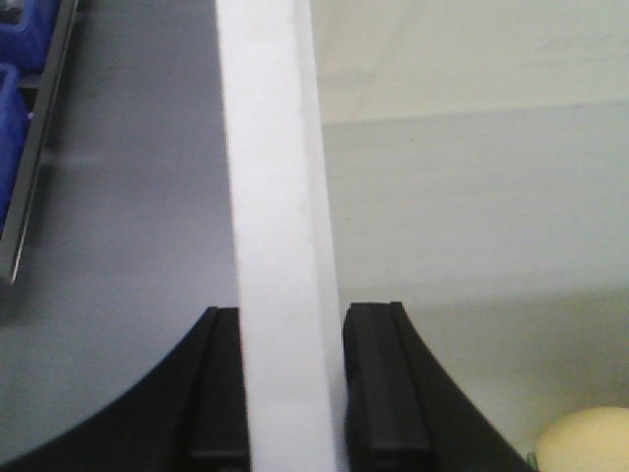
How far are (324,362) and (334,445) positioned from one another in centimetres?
1.3

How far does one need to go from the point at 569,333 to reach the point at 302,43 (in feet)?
0.928

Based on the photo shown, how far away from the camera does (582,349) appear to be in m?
0.298

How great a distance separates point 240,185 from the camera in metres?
0.086

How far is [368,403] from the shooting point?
7.9 centimetres

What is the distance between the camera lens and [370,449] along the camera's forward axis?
7.2 cm

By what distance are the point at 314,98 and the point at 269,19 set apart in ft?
0.055

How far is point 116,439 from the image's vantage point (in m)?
0.067

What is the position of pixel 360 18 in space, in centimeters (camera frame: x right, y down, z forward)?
(2.6, -8.9, 22.2)

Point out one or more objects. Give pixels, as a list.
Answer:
- metal rail (39,147)

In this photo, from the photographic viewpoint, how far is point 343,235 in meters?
0.308

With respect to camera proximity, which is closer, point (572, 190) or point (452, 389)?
point (452, 389)

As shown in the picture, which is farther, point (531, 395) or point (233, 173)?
point (531, 395)

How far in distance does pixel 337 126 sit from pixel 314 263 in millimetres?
243

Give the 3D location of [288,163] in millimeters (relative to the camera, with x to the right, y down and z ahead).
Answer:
(-3, -9, 87)

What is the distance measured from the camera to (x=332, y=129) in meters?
0.317

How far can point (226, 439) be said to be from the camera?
0.247 feet
